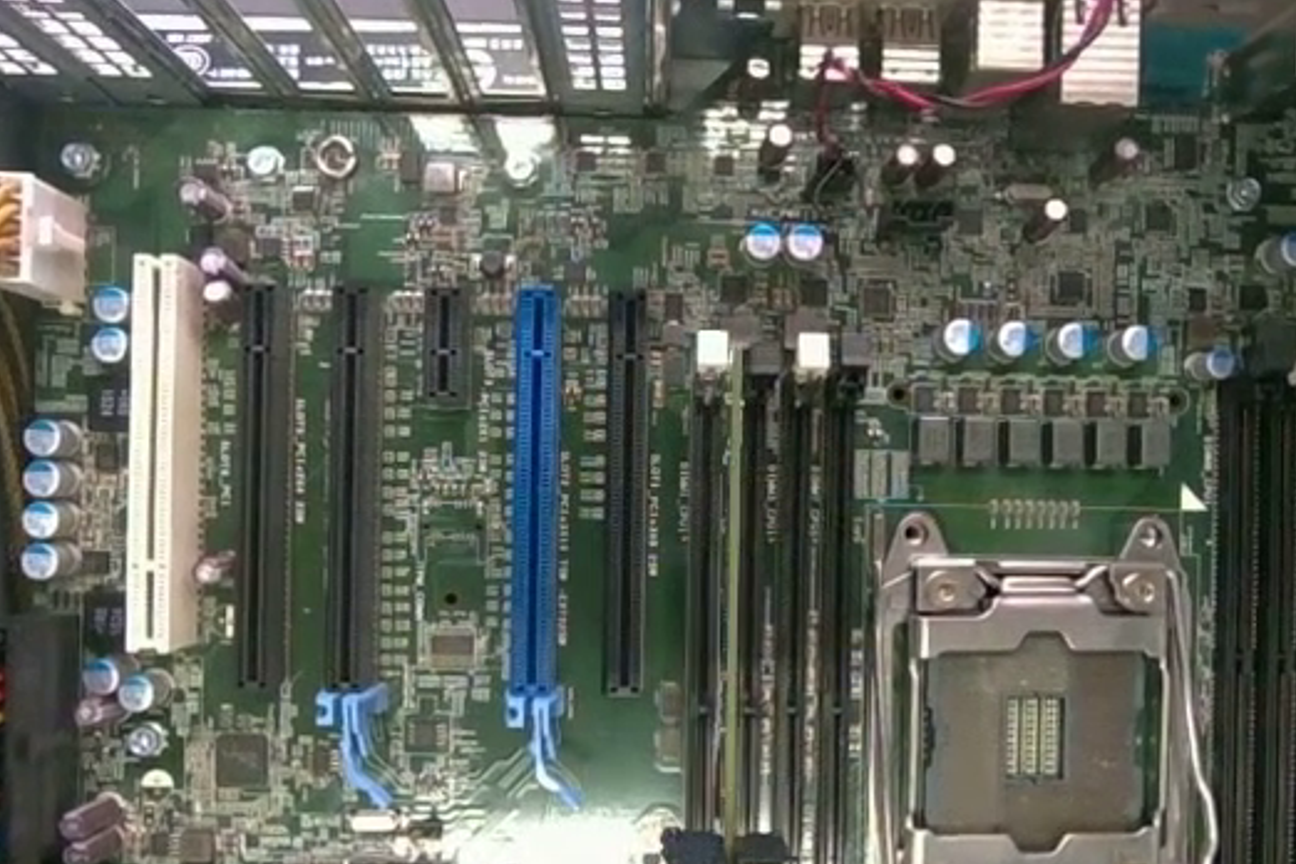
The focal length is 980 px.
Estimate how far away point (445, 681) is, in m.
0.23
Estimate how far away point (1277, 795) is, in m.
0.23
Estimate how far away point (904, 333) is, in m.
0.23
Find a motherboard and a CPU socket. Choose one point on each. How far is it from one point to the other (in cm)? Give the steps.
Motherboard: pixel (870, 487), depth ≈ 22.8 cm
CPU socket: pixel (1036, 768), depth ≈ 22.7 cm
Difference across the image ≈ 7.6 cm
Depth difference = 22.8 - 22.7 = 0.1 cm
Distance = sqrt(difference across the image^2 + depth difference^2) = sqrt(7.6^2 + 0.1^2) = 7.6 cm
